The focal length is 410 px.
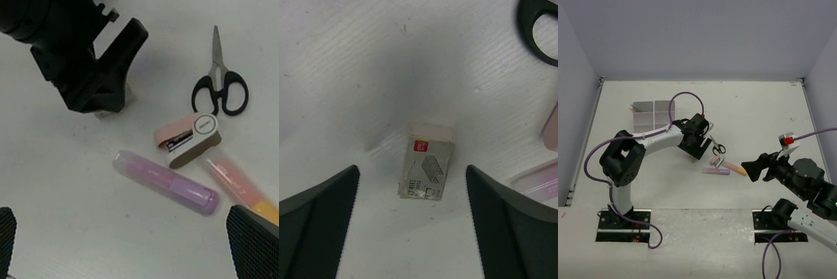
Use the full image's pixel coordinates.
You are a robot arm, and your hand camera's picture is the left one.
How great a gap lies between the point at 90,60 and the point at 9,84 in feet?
0.735

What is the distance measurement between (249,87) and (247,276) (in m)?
0.326

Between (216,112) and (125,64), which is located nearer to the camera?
(125,64)

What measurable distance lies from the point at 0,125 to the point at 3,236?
1.399 feet

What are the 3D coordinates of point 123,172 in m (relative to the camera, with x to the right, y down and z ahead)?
(-0.018, 0.036, 0.437)

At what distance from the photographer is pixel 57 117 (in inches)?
19.76

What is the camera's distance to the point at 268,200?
1.211 ft

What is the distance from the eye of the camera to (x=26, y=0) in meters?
0.311

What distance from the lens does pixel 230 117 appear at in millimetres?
421

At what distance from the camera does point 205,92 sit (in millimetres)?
442

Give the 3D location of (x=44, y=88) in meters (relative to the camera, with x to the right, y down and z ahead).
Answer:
(-0.123, -0.065, 0.528)

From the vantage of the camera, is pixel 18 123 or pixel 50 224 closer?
pixel 50 224

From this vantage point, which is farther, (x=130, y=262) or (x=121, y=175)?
(x=121, y=175)

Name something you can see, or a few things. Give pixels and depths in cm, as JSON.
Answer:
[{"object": "scissors", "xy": [220, 88], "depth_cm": 43.7}]

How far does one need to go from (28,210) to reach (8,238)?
34.1 centimetres

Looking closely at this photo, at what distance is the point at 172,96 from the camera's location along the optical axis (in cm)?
45.5

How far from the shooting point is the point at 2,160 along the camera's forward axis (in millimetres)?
508

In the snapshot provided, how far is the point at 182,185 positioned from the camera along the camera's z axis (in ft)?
1.297
